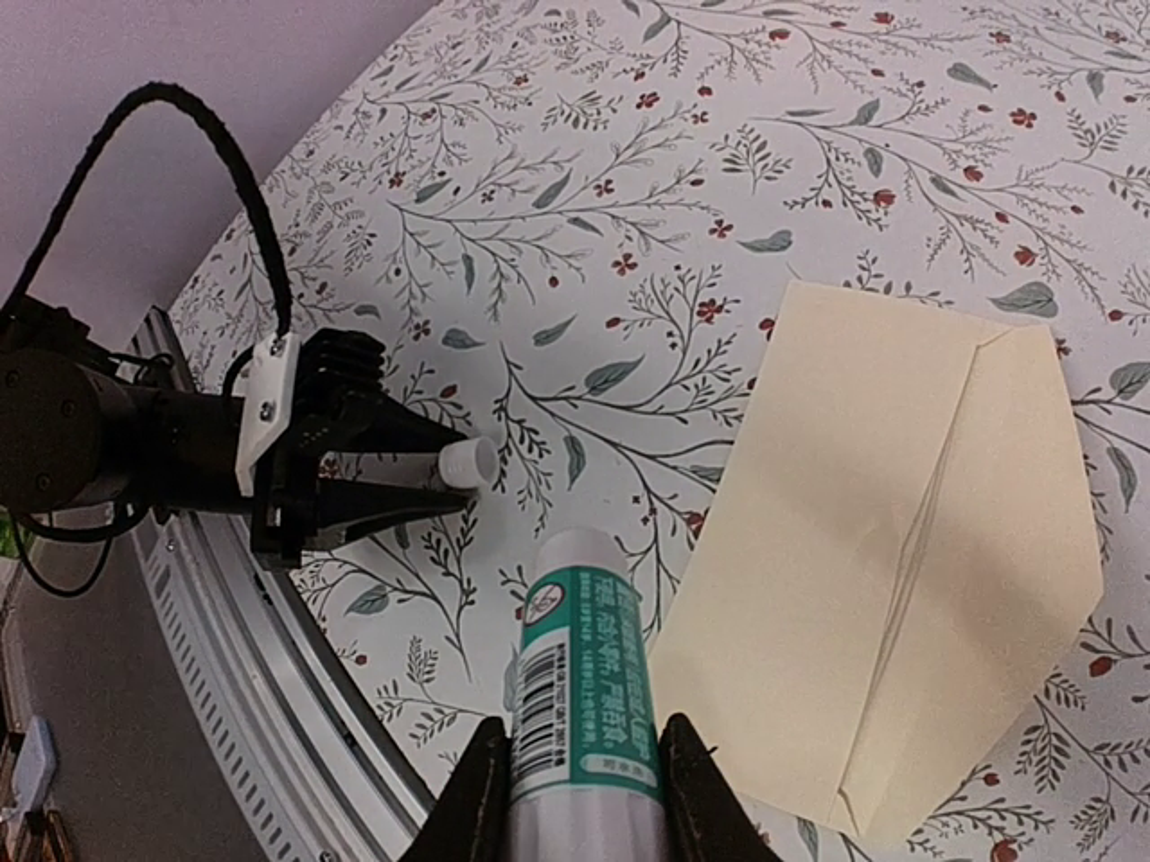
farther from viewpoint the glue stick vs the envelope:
The envelope
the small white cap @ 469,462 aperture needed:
1.1 inches
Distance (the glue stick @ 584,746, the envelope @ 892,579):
7.2 inches
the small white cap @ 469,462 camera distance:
11.3 inches
